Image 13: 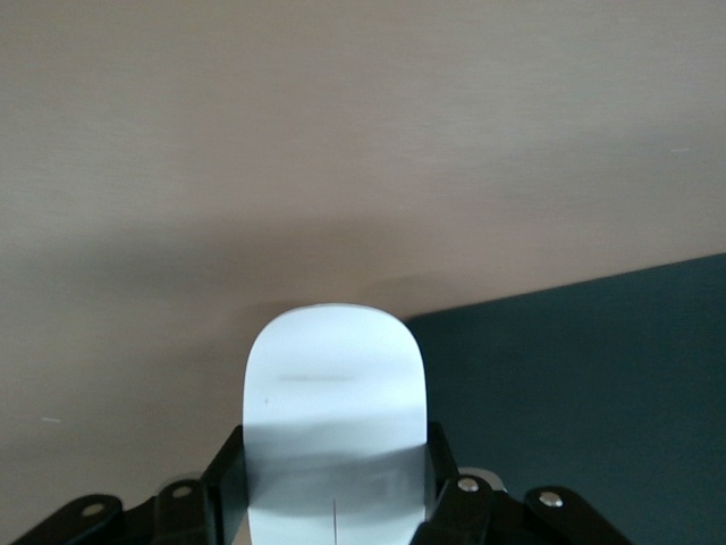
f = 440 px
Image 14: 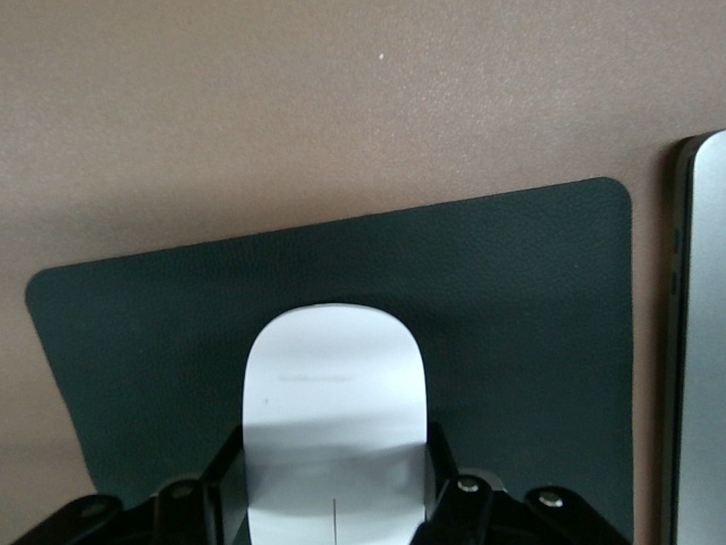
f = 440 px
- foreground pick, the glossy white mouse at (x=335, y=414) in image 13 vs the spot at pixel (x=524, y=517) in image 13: the spot at pixel (x=524, y=517) in image 13
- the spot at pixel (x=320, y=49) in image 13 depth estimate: 0.164 m
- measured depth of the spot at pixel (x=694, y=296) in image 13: 0.190 m
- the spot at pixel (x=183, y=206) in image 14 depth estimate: 0.142 m
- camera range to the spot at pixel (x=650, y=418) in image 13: 0.202 m
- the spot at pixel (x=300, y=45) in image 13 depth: 0.163 m
